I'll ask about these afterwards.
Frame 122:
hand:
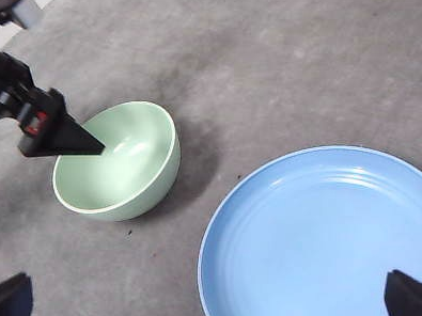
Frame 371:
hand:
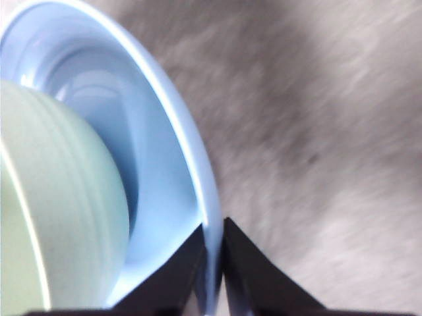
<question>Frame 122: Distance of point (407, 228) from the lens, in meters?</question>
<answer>0.37 metres.</answer>
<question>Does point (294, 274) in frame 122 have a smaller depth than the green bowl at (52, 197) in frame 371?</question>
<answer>No.</answer>
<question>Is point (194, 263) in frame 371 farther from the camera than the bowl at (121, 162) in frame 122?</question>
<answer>No.</answer>
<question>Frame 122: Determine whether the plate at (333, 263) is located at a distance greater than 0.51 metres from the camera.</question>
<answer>No.</answer>
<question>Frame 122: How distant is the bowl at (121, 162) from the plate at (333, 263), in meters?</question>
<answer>0.26 metres.</answer>
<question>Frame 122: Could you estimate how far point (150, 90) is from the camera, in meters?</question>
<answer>0.60 metres.</answer>
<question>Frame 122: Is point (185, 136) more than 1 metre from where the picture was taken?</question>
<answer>No.</answer>
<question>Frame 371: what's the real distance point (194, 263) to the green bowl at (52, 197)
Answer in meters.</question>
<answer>0.05 metres.</answer>
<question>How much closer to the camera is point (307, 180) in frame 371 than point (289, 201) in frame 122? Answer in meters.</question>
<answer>0.27 metres.</answer>
